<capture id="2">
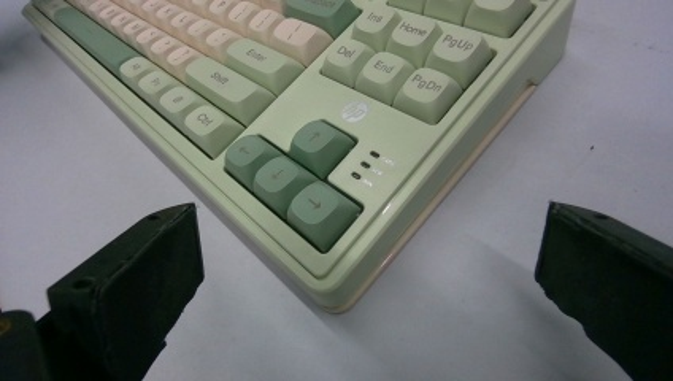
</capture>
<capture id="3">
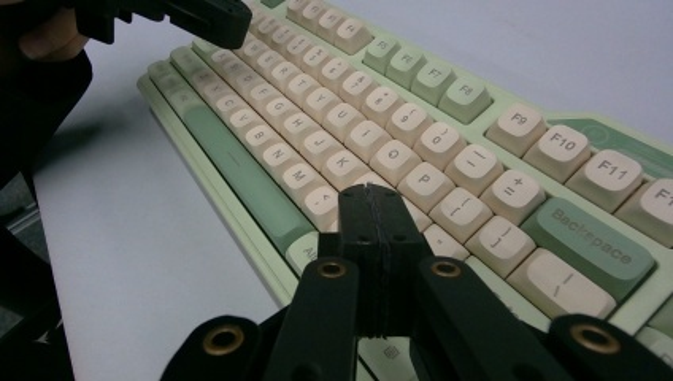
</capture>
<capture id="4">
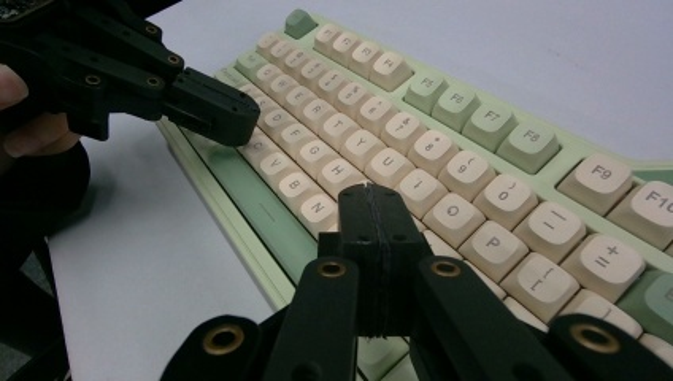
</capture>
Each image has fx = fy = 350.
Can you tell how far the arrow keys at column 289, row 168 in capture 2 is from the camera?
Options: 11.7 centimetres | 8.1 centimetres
11.7 centimetres
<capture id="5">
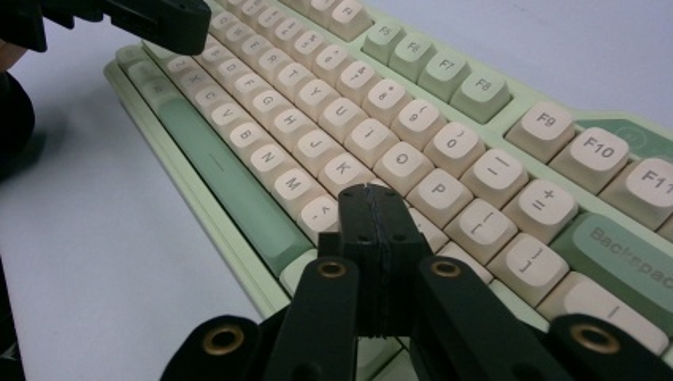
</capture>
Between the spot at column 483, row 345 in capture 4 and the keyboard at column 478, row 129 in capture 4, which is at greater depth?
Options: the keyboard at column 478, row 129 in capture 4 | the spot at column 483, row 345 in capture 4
the keyboard at column 478, row 129 in capture 4
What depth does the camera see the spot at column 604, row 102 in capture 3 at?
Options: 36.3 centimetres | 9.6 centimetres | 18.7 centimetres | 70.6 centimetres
18.7 centimetres
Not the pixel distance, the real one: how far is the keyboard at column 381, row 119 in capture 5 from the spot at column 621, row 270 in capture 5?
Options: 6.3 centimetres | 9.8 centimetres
9.8 centimetres
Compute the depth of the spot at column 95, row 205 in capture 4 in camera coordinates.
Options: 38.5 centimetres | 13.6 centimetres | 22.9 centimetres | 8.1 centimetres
22.9 centimetres
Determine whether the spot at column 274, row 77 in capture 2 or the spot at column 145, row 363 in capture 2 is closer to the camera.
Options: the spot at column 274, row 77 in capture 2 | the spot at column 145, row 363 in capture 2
the spot at column 145, row 363 in capture 2
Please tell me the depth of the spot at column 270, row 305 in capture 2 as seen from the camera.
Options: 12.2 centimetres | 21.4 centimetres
12.2 centimetres
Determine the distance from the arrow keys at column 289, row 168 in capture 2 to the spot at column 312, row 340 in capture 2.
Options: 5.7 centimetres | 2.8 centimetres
5.7 centimetres
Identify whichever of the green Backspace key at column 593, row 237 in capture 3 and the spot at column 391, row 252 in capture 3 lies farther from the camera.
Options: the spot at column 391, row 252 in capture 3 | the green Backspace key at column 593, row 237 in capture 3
the green Backspace key at column 593, row 237 in capture 3
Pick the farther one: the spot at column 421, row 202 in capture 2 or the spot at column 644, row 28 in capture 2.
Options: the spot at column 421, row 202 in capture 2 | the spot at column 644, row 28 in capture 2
the spot at column 644, row 28 in capture 2
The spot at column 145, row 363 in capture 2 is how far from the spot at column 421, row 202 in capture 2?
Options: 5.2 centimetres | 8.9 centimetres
8.9 centimetres
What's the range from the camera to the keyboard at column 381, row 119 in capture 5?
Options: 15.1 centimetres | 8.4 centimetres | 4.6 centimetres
15.1 centimetres
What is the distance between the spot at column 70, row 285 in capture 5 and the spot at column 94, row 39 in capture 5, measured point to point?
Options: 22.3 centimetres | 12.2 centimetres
22.3 centimetres
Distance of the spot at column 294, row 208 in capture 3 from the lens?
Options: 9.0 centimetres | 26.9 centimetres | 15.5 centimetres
15.5 centimetres
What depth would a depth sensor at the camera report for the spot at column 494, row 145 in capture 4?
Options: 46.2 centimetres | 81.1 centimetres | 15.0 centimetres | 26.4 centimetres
15.0 centimetres
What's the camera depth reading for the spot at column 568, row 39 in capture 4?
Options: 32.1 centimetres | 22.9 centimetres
22.9 centimetres
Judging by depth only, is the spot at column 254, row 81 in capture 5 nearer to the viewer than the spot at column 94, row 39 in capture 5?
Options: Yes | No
Yes
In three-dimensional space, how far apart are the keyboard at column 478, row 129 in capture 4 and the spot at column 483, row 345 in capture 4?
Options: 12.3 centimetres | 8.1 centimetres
12.3 centimetres
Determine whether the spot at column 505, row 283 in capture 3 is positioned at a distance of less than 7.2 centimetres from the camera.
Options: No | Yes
No
